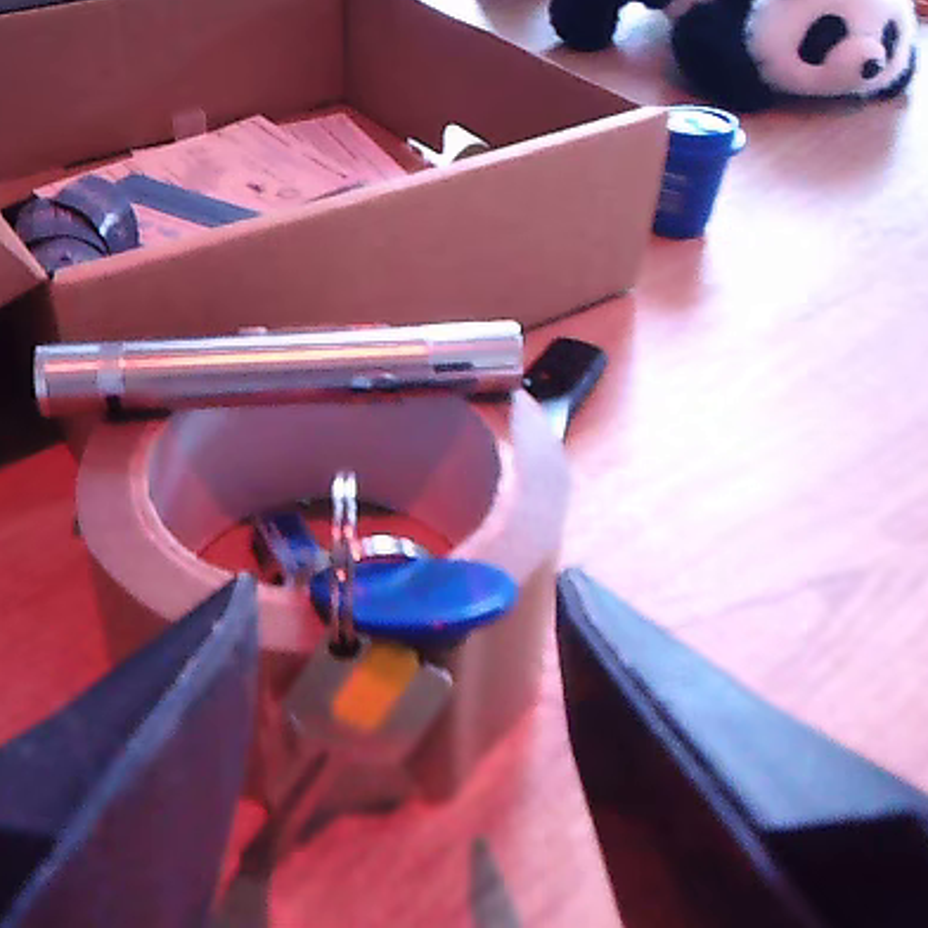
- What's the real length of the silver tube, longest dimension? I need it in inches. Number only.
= 4.3
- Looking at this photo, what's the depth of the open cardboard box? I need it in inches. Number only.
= 11.9
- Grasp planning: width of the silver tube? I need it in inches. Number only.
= 0.6
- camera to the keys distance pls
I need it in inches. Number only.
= 7.3
